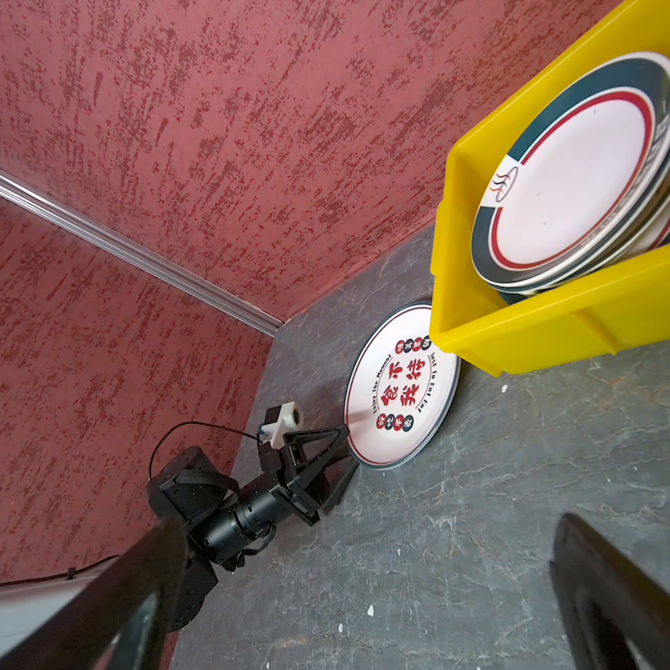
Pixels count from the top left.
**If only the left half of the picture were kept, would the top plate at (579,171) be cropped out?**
Yes.

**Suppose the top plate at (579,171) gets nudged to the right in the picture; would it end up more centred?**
No.

